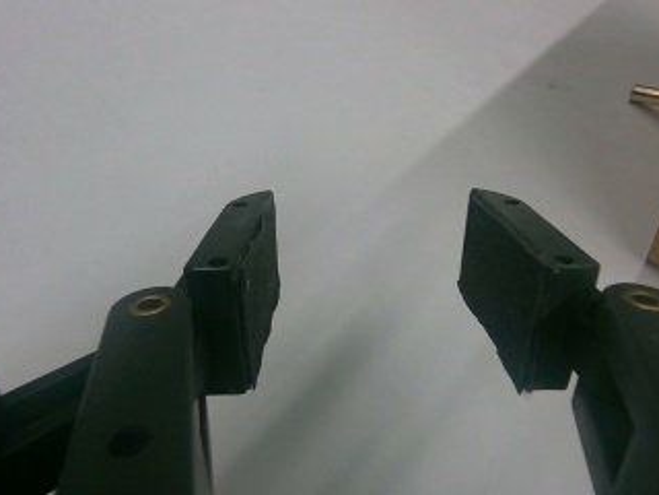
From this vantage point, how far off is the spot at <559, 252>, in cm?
7.8 cm
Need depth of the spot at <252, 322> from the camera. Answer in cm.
8.1 cm
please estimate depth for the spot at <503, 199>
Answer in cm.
9.9 cm
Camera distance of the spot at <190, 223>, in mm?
158 mm
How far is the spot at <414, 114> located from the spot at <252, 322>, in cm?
14.6 cm
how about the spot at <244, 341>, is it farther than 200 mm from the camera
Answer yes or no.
No
